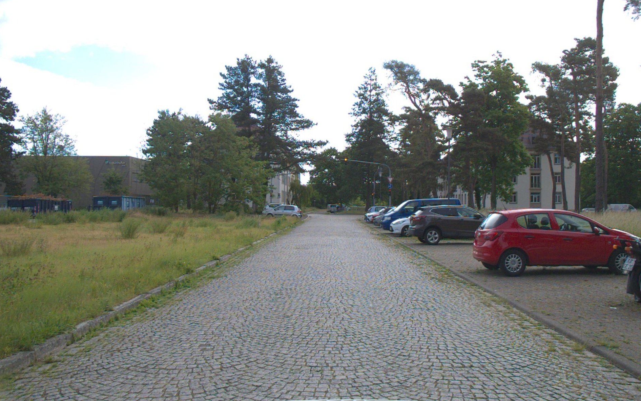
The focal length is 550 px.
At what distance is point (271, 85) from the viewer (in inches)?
2938

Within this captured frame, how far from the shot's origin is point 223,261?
15.4m

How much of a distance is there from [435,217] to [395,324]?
16006mm

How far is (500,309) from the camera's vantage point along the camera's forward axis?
868 cm

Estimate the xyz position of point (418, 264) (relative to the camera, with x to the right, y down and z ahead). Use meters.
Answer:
(2.69, 1.69, 15.00)

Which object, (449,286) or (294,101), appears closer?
(449,286)

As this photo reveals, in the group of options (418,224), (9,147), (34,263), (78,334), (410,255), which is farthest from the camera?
(9,147)

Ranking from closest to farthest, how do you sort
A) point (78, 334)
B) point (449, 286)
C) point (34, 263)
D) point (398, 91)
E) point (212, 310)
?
point (78, 334)
point (212, 310)
point (449, 286)
point (34, 263)
point (398, 91)

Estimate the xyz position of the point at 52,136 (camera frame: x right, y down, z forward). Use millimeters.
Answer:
(-37656, -8605, 77345)

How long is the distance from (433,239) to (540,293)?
41.2 ft

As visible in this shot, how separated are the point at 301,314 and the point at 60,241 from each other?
1874 cm

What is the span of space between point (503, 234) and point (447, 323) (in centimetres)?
565

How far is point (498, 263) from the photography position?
12.5m

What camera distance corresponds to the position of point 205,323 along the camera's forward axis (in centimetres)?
755

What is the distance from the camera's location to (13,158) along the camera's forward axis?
257ft

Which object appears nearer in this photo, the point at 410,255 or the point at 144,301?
the point at 144,301

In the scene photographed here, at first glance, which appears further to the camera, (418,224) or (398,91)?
(398,91)

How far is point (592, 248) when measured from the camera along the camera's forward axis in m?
12.4

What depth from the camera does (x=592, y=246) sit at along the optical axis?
12.4m

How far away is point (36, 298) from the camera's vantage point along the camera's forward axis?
7.32 m

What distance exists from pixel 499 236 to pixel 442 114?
144 feet

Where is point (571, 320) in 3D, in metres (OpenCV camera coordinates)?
(3.51, 1.60, 7.62)

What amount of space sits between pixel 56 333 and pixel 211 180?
4525 cm
